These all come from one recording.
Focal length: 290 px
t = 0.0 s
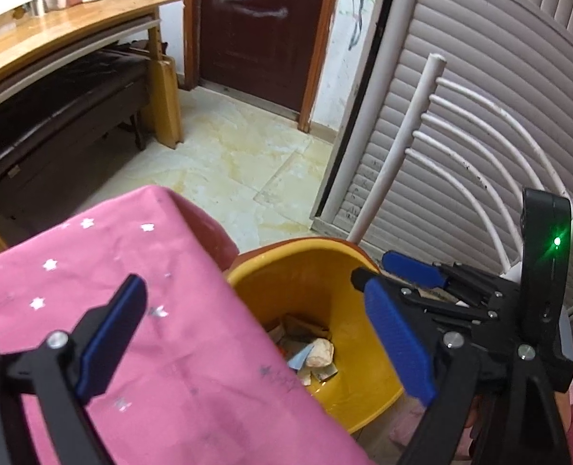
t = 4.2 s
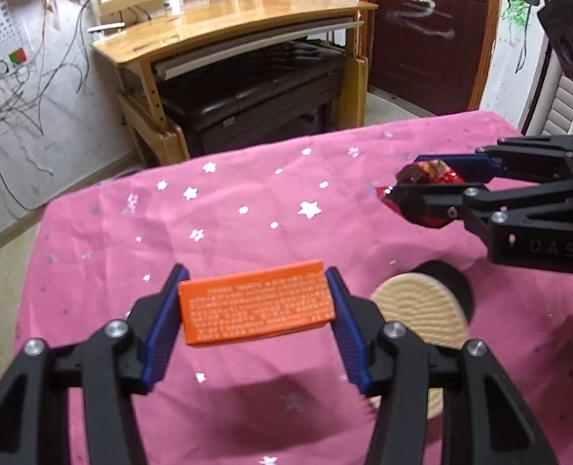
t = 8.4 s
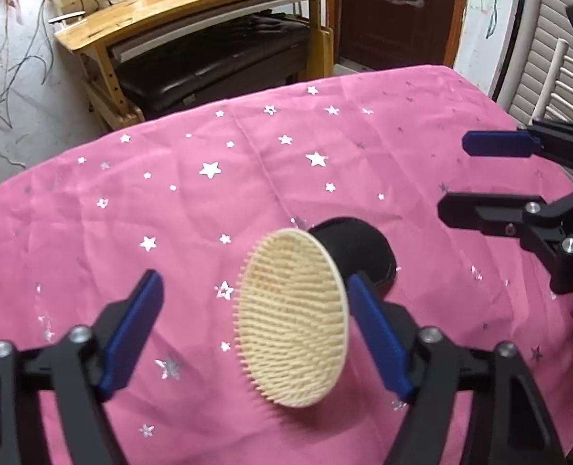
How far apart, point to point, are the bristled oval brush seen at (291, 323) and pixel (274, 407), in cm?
Somewhere around 4cm.

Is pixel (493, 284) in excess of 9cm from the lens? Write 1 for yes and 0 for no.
1

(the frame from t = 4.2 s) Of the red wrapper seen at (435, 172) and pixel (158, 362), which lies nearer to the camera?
Should be pixel (158, 362).

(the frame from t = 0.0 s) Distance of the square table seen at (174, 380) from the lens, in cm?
About 16cm from the camera.

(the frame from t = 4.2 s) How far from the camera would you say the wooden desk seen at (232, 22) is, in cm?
That's 72cm.

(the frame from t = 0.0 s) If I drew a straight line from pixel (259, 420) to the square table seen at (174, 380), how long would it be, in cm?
It's about 6cm.

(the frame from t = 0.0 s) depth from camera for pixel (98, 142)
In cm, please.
Pixel (98, 142) sits about 127cm away.

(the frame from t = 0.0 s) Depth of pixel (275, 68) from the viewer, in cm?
Approximately 145cm.

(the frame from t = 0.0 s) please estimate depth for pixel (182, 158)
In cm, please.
Approximately 132cm.

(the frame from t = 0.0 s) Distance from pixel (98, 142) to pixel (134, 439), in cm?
It's about 157cm.

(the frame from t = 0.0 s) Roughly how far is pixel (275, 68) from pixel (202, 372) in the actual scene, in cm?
I get 162cm.

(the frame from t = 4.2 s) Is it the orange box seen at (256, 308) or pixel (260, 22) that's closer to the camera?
I'd say the orange box seen at (256, 308).

